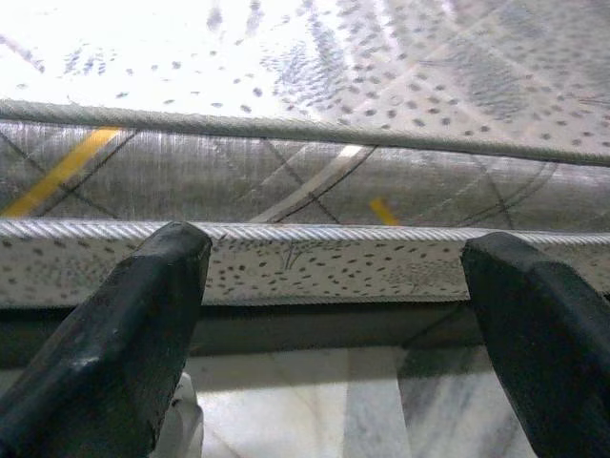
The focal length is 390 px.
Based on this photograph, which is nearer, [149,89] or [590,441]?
[590,441]

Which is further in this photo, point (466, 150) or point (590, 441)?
point (466, 150)

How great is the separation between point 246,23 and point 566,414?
12.60 inches

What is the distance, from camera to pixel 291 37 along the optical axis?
11.97 inches

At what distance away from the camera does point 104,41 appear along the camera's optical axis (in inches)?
10.18

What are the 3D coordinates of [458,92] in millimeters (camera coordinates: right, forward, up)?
(122, 311, 109)

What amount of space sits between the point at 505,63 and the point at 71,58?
0.35 metres

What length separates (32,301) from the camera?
0.33 metres

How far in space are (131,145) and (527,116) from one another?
0.982ft

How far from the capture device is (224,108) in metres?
0.24

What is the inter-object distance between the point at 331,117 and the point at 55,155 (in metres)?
0.17

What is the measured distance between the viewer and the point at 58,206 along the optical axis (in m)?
0.23

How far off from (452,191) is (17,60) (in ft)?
0.97

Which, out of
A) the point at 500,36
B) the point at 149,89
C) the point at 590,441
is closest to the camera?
the point at 590,441

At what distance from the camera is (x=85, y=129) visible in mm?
217

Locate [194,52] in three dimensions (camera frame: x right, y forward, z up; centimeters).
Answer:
(-7.9, 27.1, 12.2)

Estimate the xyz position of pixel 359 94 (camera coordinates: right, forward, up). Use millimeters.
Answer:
(39, 282, 96)

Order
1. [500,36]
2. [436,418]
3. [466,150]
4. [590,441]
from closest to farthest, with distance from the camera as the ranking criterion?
1. [590,441]
2. [466,150]
3. [500,36]
4. [436,418]

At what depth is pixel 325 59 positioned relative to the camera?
0.975 feet

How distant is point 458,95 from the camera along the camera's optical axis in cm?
30.8

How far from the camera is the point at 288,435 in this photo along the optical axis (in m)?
0.54

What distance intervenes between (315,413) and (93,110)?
505 mm

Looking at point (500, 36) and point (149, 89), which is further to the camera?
point (500, 36)
